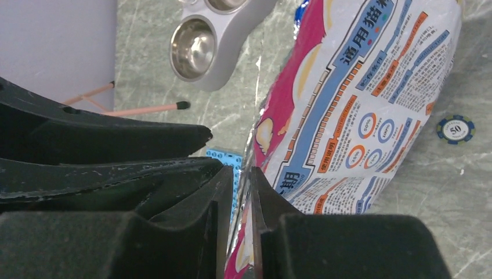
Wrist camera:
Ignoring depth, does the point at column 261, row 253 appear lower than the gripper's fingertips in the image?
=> yes
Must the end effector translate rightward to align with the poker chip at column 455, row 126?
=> yes
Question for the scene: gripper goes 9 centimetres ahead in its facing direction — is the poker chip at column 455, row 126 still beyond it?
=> yes
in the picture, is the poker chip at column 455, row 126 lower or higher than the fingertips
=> higher
